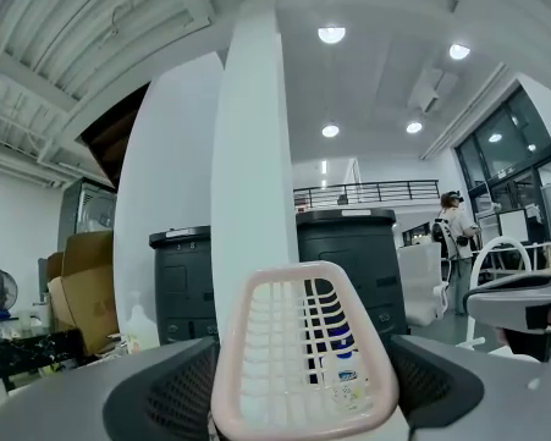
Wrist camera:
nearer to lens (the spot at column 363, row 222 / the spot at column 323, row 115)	The spot at column 363, row 222
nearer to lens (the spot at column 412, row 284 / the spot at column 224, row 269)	The spot at column 224, row 269
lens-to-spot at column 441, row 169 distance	5.35m
